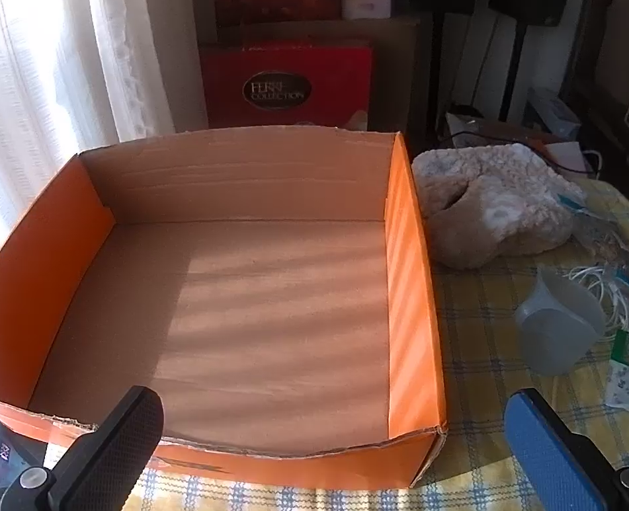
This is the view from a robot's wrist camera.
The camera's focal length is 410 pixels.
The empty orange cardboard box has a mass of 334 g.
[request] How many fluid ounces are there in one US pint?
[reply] There are 16 US fluid ounces in one US pint.
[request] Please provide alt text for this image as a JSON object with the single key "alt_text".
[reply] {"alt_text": "An empty orange cardboard box on a plaid tablecloth, beside a fluffy beige item and a translucent cup."}
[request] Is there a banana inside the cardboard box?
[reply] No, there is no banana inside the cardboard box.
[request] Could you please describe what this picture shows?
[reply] The picture shows an open, empty cardboard box with orange sides on a plaid-covered table, with a fluffy beige item, a translucent cup and a white cable to its right and a white curtain at the left.
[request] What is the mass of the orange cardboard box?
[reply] The mass of the orange cardboard box is 334 g.
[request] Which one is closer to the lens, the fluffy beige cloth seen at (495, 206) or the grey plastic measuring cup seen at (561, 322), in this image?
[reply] the grey plastic measuring cup
